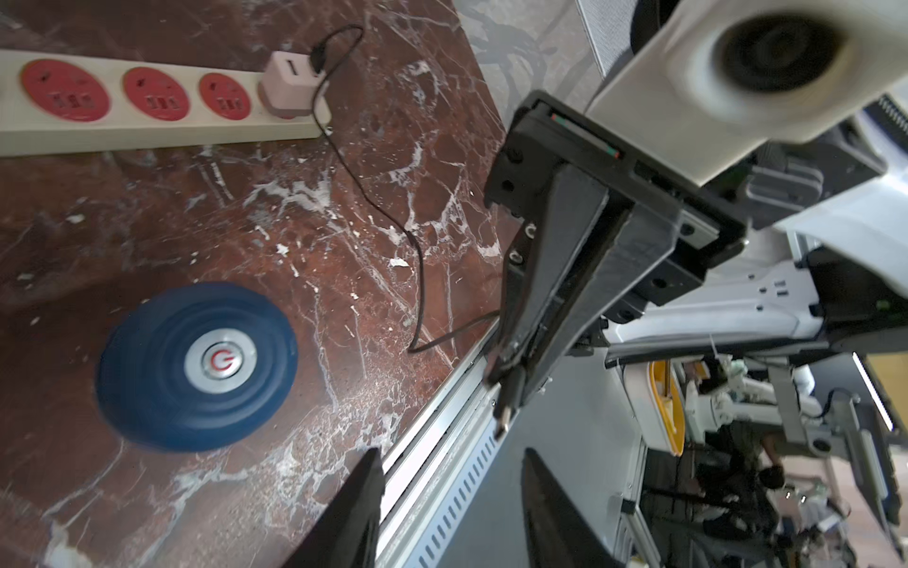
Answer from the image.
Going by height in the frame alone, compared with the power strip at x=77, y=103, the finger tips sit lower.
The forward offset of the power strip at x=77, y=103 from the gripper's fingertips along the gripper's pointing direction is 165 mm.
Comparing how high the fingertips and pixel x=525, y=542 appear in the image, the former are higher.
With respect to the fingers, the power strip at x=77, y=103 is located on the left.
